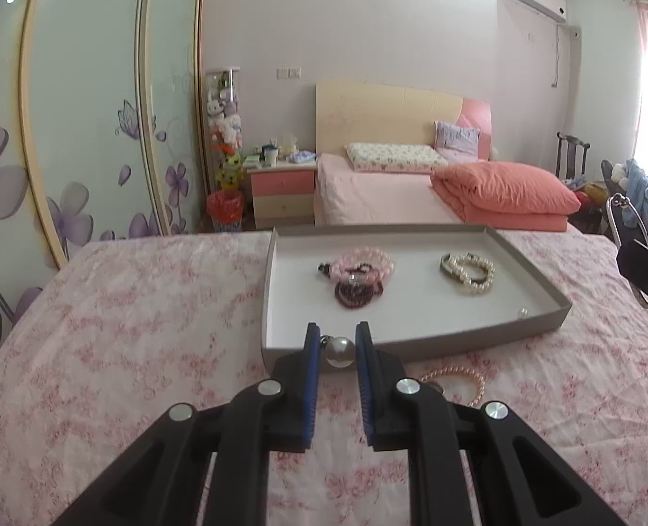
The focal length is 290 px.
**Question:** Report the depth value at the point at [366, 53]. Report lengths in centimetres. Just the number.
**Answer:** 172.5

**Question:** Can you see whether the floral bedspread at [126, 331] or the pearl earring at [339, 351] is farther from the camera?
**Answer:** floral bedspread

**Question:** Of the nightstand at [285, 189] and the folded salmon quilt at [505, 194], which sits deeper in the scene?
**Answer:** nightstand

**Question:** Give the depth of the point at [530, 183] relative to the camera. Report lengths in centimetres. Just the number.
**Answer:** 106.3

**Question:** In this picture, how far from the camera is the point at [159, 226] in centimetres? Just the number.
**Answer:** 139.9

